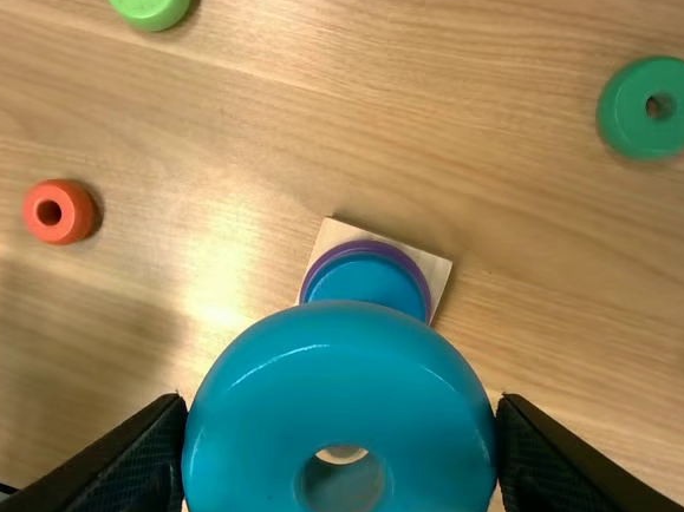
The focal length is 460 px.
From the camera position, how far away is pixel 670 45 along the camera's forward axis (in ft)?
0.878

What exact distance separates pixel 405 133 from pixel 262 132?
0.092 meters

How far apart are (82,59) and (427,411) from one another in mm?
329

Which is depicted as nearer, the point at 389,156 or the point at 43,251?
the point at 389,156

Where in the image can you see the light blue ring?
(344, 392)

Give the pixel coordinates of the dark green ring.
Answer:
(630, 125)

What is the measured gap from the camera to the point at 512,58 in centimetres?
27.6

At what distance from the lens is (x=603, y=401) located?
0.299 meters

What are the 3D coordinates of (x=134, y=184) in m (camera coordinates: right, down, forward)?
(-0.140, -0.048, 0.308)

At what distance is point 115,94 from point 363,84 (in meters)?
0.165

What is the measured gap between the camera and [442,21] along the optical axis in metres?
0.277

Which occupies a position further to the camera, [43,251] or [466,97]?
[43,251]

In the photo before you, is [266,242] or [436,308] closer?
[436,308]

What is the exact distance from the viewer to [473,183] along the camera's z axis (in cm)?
28.8

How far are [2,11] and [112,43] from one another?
0.078m

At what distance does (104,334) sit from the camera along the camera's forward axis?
0.324 m

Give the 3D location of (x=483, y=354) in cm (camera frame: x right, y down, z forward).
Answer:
(9.3, 6.5, 30.2)

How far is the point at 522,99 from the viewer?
27.9cm

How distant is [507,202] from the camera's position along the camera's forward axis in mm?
288
